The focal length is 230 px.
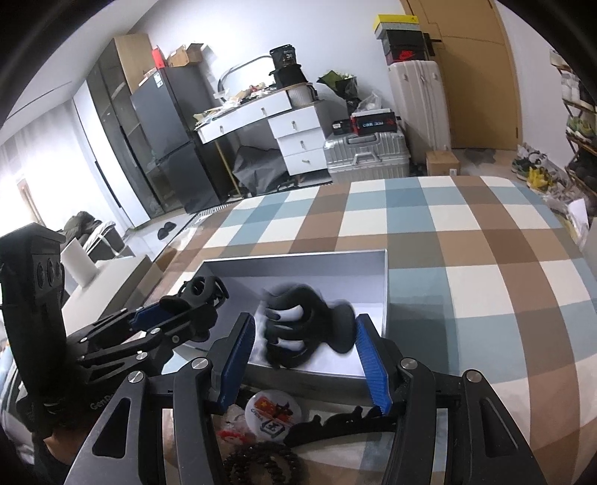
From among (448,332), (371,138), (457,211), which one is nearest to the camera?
(448,332)

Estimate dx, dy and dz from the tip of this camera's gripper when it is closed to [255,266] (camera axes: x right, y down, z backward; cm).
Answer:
(-4.7, -3.0, -8.1)

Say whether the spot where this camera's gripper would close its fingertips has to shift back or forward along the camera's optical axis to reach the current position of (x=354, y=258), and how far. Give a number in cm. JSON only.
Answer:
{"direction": "forward", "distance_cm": 4.2}

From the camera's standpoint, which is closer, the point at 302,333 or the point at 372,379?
the point at 372,379

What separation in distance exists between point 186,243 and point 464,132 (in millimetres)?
2053

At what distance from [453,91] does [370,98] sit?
0.765m

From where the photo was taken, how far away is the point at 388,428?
10.1 cm

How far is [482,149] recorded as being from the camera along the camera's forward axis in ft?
4.438

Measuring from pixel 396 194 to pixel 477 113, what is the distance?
1.832 m

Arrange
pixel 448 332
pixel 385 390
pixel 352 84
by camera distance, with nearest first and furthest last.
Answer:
pixel 385 390
pixel 448 332
pixel 352 84

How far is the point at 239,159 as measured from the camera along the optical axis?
1775mm

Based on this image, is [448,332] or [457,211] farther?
[457,211]

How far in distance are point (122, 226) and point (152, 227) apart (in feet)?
2.538

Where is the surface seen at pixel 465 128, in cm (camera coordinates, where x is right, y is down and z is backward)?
(129.9, -105.8, -130.8)

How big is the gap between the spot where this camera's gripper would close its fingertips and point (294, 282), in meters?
0.081

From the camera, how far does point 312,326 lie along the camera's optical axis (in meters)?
0.111

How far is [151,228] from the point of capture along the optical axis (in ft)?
7.616

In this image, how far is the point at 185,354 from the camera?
0.170 meters

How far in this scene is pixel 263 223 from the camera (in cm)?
39.2

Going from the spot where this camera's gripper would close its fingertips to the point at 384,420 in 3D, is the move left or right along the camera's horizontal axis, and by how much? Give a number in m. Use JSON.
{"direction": "right", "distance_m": 0.045}

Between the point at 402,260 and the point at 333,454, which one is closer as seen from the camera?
the point at 333,454

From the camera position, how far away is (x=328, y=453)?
4.52 inches

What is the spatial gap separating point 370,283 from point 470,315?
0.319 feet

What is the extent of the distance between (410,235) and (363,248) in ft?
0.199

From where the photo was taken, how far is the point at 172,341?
0.383 ft

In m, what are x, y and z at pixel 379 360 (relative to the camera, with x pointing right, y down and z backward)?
(0.028, 0.038, -0.077)

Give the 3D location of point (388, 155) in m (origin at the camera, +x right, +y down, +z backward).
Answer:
(0.451, -0.565, -1.106)
